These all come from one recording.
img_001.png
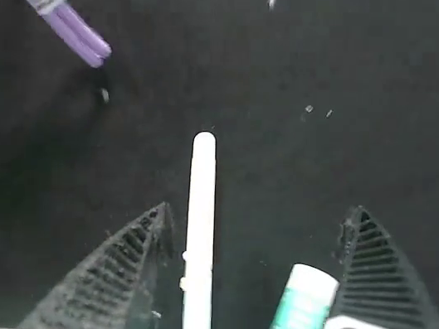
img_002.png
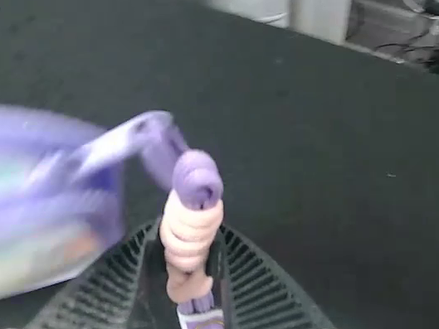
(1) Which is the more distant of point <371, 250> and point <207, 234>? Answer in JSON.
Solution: {"estimate": "point <371, 250>"}
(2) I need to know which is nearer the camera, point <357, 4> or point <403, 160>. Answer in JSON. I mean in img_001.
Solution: {"estimate": "point <403, 160>"}
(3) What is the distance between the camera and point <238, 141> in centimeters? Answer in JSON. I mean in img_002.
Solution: {"estimate_cm": 30.6}
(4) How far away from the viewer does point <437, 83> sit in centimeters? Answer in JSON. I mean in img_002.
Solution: {"estimate_cm": 32.9}
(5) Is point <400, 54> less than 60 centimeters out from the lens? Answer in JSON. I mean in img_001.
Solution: {"estimate": true}
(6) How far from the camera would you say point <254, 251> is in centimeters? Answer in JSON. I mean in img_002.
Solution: {"estimate_cm": 10.9}
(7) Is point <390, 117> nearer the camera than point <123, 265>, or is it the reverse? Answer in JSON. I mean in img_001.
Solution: {"estimate": "point <123, 265>"}
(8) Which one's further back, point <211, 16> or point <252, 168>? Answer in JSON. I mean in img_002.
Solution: {"estimate": "point <211, 16>"}
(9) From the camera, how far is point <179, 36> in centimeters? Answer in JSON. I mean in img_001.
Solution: {"estimate_cm": 24.3}
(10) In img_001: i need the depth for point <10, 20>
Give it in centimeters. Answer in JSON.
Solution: {"estimate_cm": 24.1}
